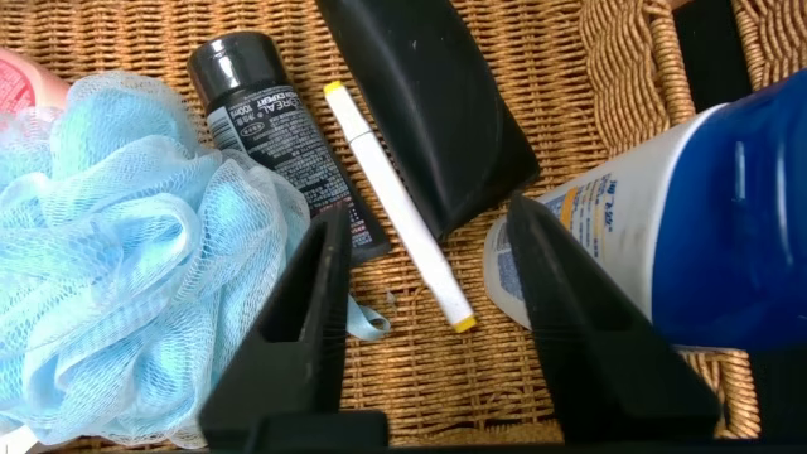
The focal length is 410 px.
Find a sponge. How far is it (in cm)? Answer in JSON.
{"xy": [114, 278], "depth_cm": 11.9}
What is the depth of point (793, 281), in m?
0.065
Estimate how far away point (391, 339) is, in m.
0.221
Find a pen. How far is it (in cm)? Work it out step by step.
Location: (397, 207)
Edge pixels: (331, 84), (467, 329)
Size in pixels = √((467 − 331)² + (329 − 84)²) = 280 px
Real size ≈ 15.7 cm
Depth = focal length × real size / size in pixels = 410 × 15.7 / 280 = 23.0 cm
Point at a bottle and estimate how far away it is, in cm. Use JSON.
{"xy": [682, 216], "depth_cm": 8.2}
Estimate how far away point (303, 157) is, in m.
0.202
